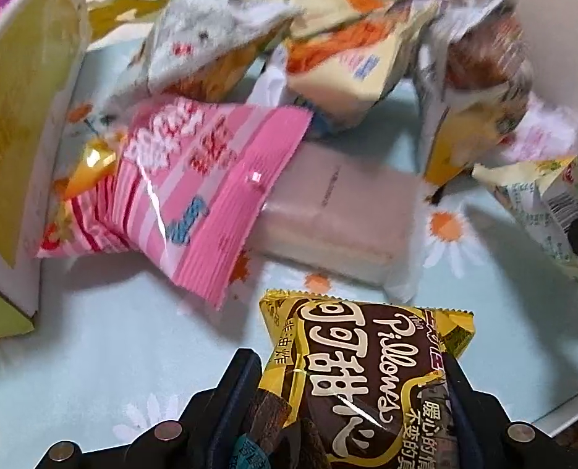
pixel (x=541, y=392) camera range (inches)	6.3
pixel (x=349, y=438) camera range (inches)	3.3
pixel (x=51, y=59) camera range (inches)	8.1
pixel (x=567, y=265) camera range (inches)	5.6
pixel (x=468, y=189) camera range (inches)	9.2
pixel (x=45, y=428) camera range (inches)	5.8
